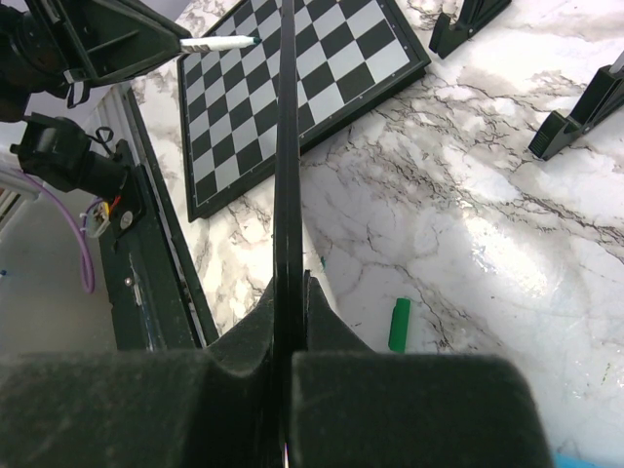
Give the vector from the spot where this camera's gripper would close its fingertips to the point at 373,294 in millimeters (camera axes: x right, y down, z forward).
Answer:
(56, 30, 172)

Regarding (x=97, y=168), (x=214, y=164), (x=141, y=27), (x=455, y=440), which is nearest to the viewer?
(x=455, y=440)

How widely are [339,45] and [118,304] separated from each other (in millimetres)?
438

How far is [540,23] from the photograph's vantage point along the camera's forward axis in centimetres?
31.2

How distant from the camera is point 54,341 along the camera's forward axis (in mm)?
596

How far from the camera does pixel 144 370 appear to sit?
3.4 centimetres

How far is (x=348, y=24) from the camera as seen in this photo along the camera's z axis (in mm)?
410

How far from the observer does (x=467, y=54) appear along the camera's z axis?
34.2cm

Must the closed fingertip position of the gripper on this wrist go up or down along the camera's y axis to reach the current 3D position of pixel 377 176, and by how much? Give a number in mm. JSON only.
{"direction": "up", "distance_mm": 74}

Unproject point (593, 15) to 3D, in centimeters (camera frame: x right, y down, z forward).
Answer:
(21.4, -17.0, 29.1)

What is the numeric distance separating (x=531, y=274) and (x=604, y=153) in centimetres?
9.6

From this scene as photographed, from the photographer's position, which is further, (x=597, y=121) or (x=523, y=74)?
(x=523, y=74)

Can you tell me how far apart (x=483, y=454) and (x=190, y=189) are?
0.488m

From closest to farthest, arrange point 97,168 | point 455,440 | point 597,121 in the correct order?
point 455,440 → point 597,121 → point 97,168

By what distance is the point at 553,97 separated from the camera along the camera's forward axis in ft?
0.946

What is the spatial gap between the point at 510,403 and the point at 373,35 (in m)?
0.416

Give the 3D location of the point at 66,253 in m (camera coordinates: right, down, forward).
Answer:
(-0.437, 0.032, 0.667)

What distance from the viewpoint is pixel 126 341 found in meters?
0.490

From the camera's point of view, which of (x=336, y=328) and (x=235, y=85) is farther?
(x=235, y=85)

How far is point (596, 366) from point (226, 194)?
14.39 inches

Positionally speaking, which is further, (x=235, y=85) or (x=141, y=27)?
(x=235, y=85)

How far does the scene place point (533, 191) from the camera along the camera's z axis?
276mm

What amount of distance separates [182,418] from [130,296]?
21.31 inches

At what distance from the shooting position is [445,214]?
0.308m

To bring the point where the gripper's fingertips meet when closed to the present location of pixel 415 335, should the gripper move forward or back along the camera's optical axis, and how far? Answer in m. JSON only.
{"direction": "forward", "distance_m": 0.142}

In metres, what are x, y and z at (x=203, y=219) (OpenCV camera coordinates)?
(-0.140, -0.020, 0.482)

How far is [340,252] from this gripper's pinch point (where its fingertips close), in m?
0.205
